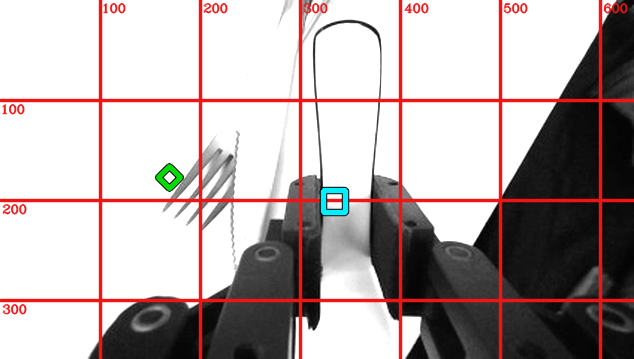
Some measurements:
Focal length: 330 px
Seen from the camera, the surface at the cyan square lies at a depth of 8.9 cm.
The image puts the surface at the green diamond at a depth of 14.6 cm.
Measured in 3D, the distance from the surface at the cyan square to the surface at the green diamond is 9.2 cm.
